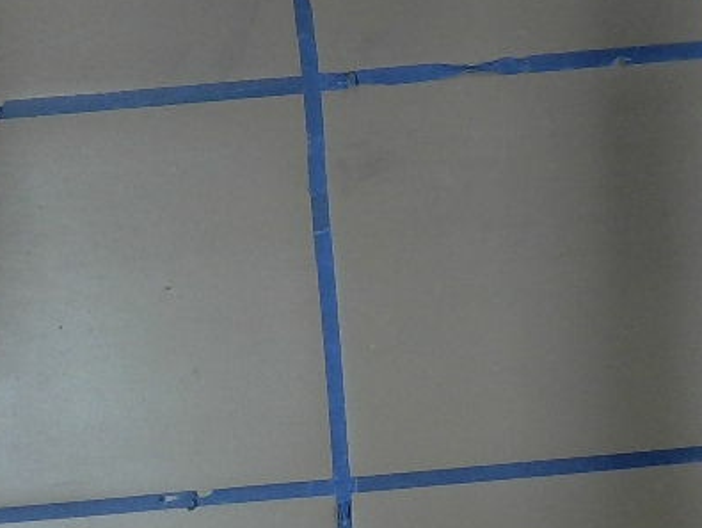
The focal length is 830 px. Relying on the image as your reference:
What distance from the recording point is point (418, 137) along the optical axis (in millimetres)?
488

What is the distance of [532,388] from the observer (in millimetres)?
503

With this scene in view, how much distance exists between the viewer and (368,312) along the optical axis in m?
0.49

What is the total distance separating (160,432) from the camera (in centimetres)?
49.2

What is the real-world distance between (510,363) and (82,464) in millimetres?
267

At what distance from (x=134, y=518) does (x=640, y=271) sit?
1.120ft

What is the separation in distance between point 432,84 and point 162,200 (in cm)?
17.0

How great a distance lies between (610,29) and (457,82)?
0.09 metres

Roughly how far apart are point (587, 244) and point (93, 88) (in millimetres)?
302

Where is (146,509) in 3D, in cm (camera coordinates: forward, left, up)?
(49.6, 12.5, -15.1)

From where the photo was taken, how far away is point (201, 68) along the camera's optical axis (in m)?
0.48

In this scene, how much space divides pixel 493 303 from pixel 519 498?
124 millimetres

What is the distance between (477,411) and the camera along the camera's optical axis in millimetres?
502

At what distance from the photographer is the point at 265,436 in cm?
49.6

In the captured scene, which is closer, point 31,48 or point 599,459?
point 31,48

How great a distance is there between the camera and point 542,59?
48.9 cm

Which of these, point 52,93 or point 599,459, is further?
point 599,459

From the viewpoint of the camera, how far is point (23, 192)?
0.48 metres

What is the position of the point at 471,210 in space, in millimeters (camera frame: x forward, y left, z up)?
(493, -71, 31)

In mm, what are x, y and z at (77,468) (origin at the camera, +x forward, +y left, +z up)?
(491, 167, -124)
